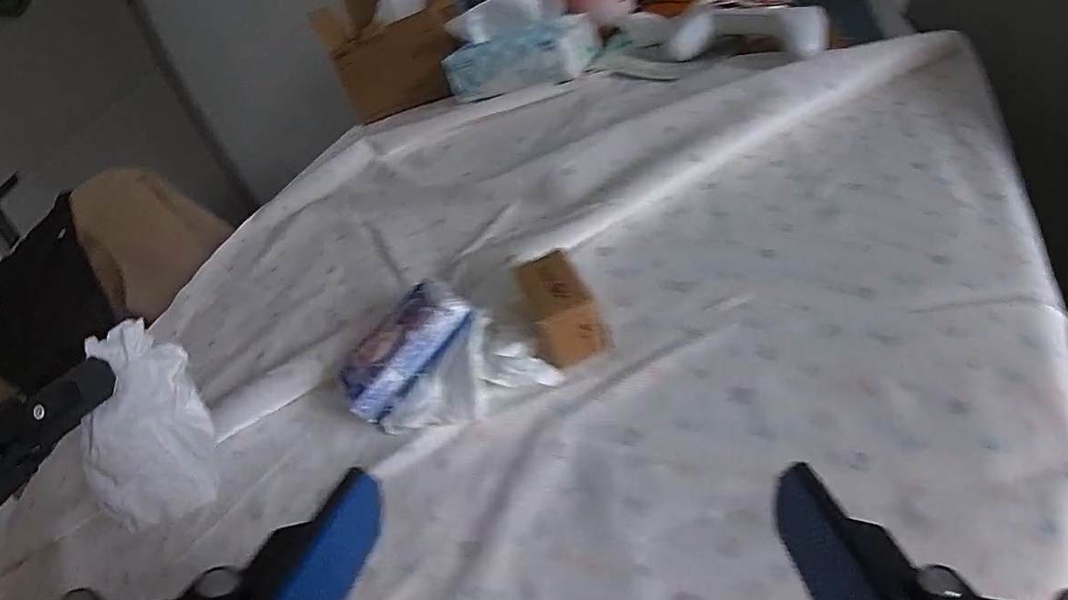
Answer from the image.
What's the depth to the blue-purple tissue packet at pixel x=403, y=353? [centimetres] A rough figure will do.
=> About 25 centimetres
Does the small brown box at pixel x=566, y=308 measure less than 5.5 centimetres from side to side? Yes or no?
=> Yes
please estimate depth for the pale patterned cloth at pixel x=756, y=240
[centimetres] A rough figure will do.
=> About 28 centimetres
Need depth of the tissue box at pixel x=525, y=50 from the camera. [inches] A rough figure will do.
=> About 19 inches
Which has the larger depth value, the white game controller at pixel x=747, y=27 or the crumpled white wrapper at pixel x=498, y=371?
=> The white game controller
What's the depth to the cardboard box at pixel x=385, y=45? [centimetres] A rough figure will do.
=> About 56 centimetres
